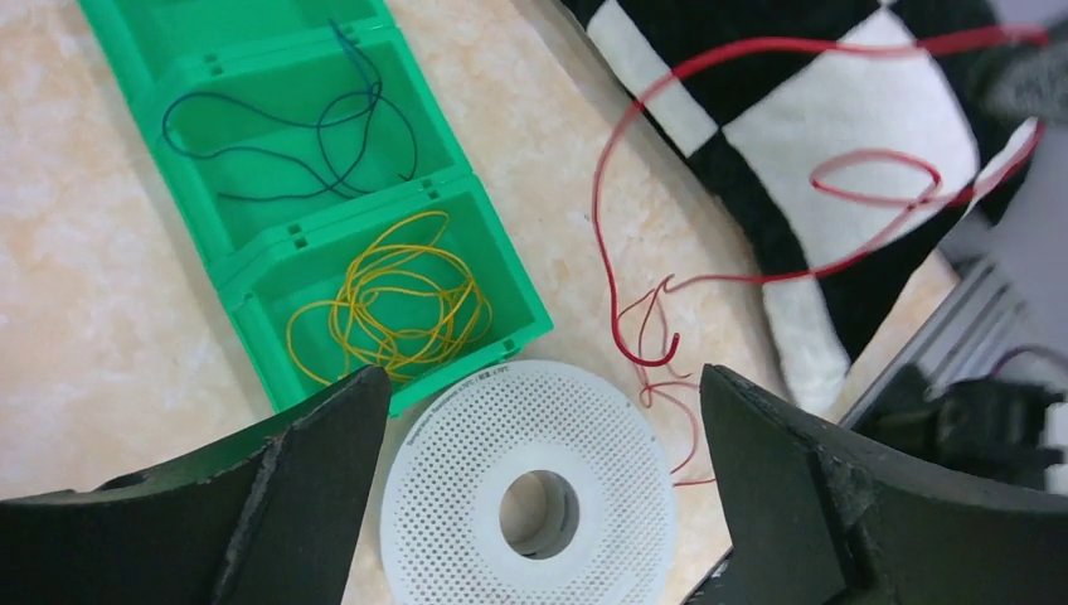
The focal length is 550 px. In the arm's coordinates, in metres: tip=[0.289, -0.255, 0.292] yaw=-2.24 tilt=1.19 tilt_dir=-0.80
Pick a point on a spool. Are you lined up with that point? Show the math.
Spool: pixel (532, 422)
Going straight down, the gripper lands at: (436, 429)
Gap right in the picture ≈ 0.063 m
Gap up in the picture ≈ 0.006 m
Picture right, in the arm's axes = (cos(yaw), sin(yaw)) = (cos(-2.24), sin(-2.24)) = (-0.620, -0.784)
Picture up, in the arm's axes = (-sin(yaw), cos(yaw)) = (0.784, -0.620)
Move = gap right · picture right + gap up · picture up = 0.063 · (-0.620, -0.784) + 0.006 · (0.784, -0.620) = (-0.034, -0.053) m
New position = tip + move = (0.289, -0.255) + (-0.034, -0.053) = (0.255, -0.308) m
Length of the move = √((-0.034)² + (-0.053)²) = 0.063 m
Lined up (within 0.02 m)? 0.063 ≥ 0.02, so no
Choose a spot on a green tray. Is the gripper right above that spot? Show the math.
Green tray: pixel (295, 276)
Going straight down, the gripper lands at: (436, 429)
Gap right in the picture ≈ -0.096 m
Gap up in the picture ≈ 0.097 m
Picture right, in the arm's axes = (cos(yaw), sin(yaw)) = (cos(-2.24), sin(-2.24)) = (-0.620, -0.784)
Picture up, in the arm's axes = (-sin(yaw), cos(yaw)) = (0.784, -0.620)
Move = gap right · picture right + gap up · picture up = -0.096 · (-0.620, -0.784) + 0.097 · (0.784, -0.620) = (0.136, 0.015) m
New position = tip + move = (0.289, -0.255) + (0.136, 0.015) = (0.425, -0.240) m
Length of the move = √(0.136² + 0.015²) = 0.137 m
Lined up (within 0.02 m)? 0.137 ≥ 0.02, so no
